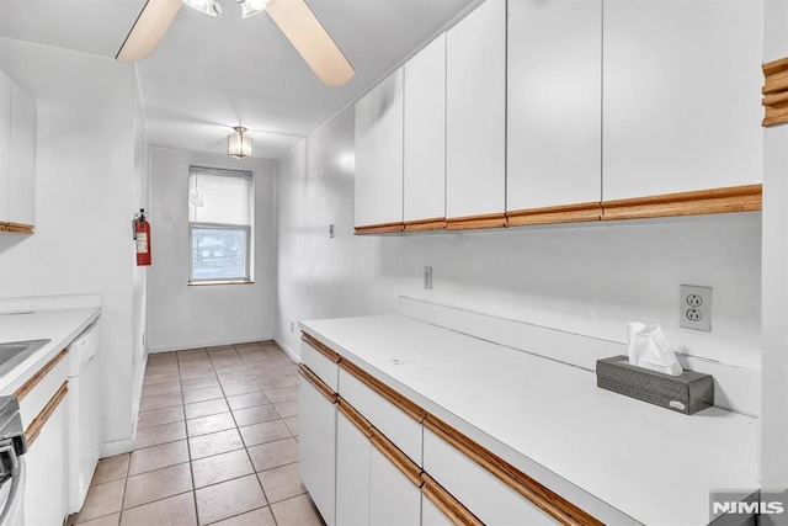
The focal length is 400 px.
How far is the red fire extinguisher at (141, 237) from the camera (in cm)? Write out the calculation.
Endpoints: (140, 208), (143, 266)
True size ≈ 39.5 cm
Size in the image = √((143 − 140)² + (266 − 208)²) = 58 px
Depth = focal length × true size / size in the image = 400 × 39.5 / 58 = 272.4 cm
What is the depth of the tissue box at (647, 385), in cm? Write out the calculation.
Endpoints: (595, 370), (714, 396)
True size ≈ 31.8 cm
Size in the image = √((714 − 595)² + (396 − 370)²) = 122 px
Depth = focal length × true size / size in the image = 400 × 31.8 / 122 = 104.3 cm
